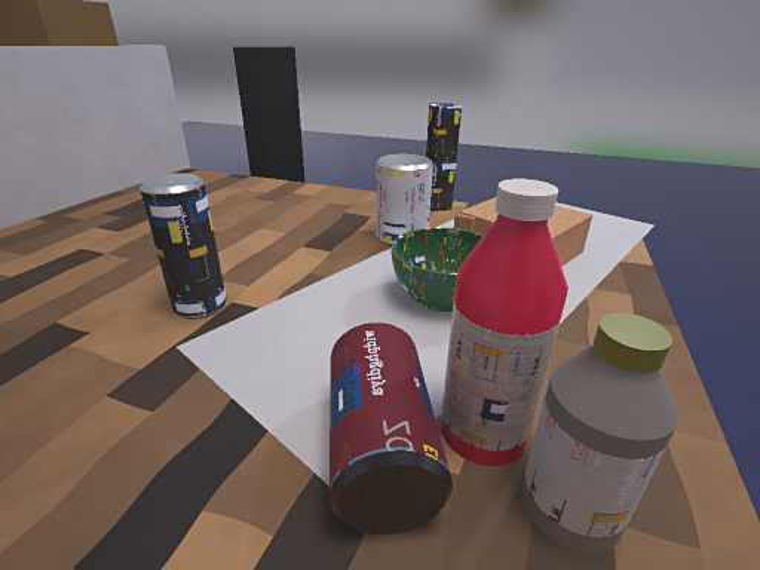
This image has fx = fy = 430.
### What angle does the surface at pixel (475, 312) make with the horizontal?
Approx. 90 deg.

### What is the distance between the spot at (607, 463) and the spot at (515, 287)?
Approx. 9 cm.

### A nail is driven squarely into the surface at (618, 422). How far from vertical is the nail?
Approx. 57 deg.

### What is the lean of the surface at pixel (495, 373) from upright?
Approx. 0 deg.

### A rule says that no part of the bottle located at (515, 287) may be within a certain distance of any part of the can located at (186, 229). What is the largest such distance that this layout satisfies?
Approx. 25 cm.

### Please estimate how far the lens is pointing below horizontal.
Approx. 29 deg.

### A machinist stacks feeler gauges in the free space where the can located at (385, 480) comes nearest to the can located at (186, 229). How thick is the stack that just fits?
Approx. 17 cm.

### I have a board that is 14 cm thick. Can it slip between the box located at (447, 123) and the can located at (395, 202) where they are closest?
No.

